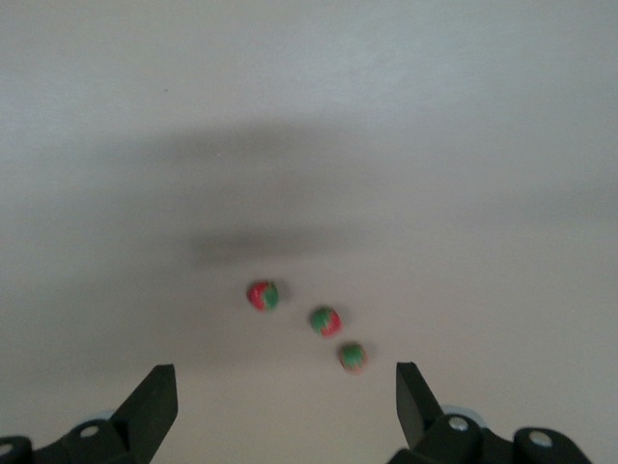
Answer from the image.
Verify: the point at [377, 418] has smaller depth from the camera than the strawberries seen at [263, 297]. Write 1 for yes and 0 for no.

0

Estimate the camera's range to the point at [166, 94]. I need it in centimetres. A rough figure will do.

37 cm.

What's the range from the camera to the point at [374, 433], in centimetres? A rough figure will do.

51 cm.

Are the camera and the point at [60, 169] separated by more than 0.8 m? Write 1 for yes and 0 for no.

0

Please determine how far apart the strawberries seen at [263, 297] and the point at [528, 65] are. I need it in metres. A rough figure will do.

0.36 m.

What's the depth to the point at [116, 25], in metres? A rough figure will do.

0.35 m.

